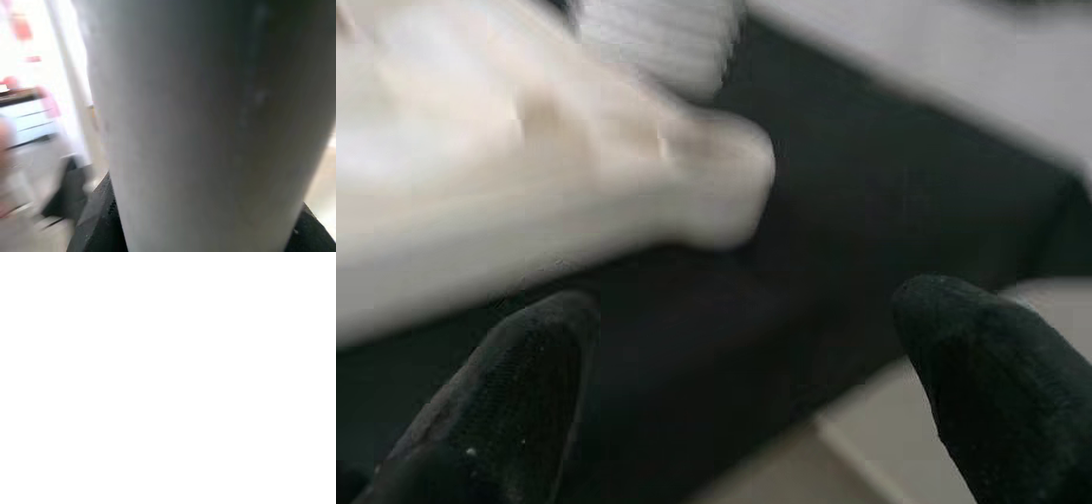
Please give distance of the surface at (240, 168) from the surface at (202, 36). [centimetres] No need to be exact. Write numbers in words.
three centimetres
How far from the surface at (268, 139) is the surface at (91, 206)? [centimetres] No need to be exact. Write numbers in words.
five centimetres
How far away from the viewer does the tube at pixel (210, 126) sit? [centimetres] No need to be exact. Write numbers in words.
four centimetres
